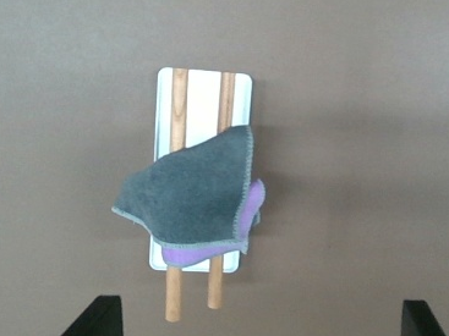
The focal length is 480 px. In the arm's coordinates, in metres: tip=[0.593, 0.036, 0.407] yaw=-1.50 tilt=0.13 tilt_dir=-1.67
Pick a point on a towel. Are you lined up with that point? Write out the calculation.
Towel: pixel (192, 196)
Going straight down, the gripper lands at: (245, 181)
Offset right in the image ~ -0.048 m
Offset up in the image ~ -0.011 m
Image right, in the arm's axes = (cos(yaw), sin(yaw)) = (cos(-1.50), sin(-1.50)) = (0.071, -0.997)
Image up, in the arm's axes = (-sin(yaw), cos(yaw)) = (0.997, 0.071)
Move = offset right * image right + offset up * image up = -0.048 * (0.071, -0.997) + (-0.011) * (0.997, 0.071) = (-0.014, 0.047) m
New position = tip + move = (0.593, 0.036) + (-0.014, 0.047) = (0.579, 0.083) m
Length of the move = sqrt((-0.014)**2 + 0.047**2) = 0.049 m
Lined up (within 0.02 m)? 0.049 >= 0.02, so no
